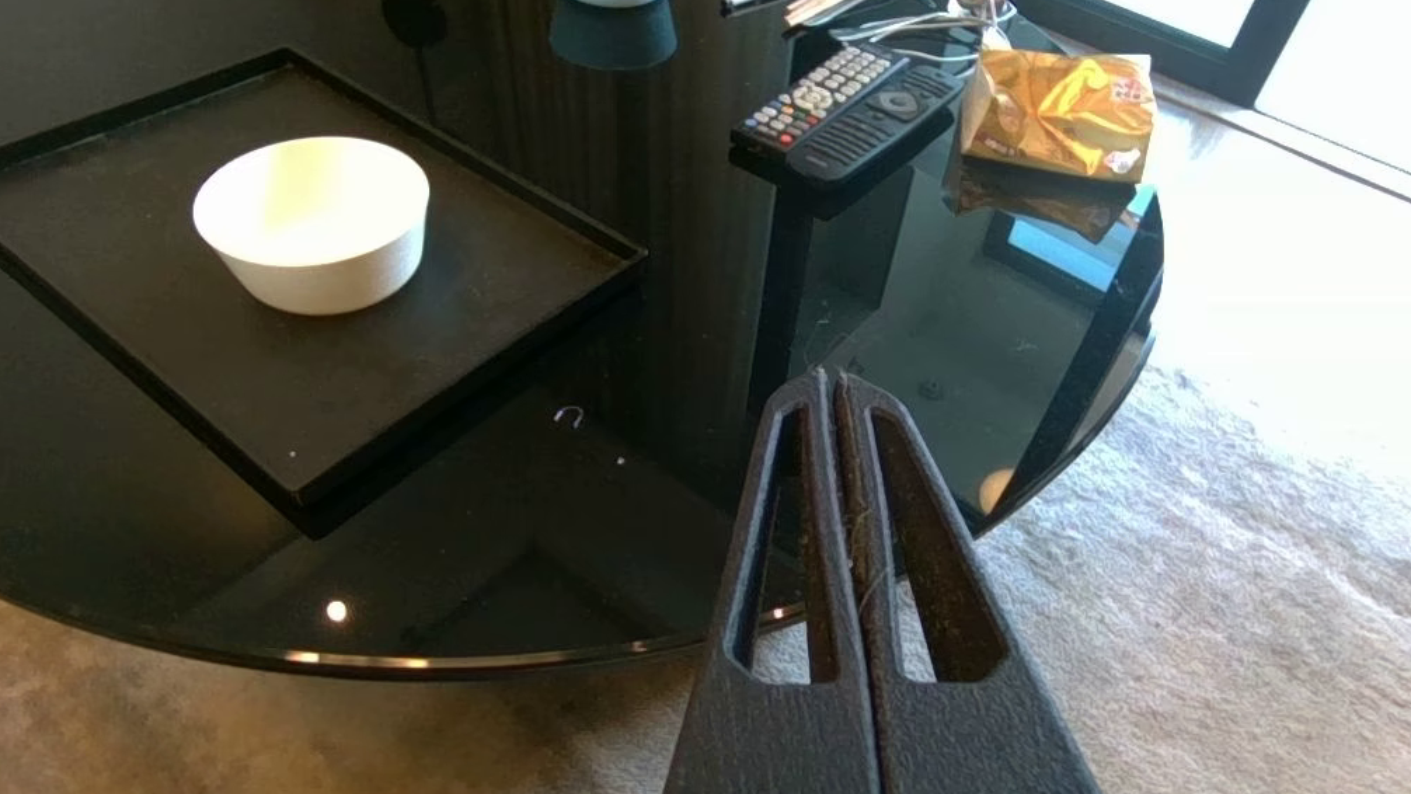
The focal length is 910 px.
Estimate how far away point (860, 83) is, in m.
0.715
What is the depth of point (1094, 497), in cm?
107.1
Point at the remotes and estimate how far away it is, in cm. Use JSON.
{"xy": [852, 107], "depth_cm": 69.4}
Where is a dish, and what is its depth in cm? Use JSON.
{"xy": [313, 220], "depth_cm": 55.4}
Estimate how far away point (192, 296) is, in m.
0.512
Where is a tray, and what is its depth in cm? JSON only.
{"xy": [211, 375], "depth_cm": 47.6}
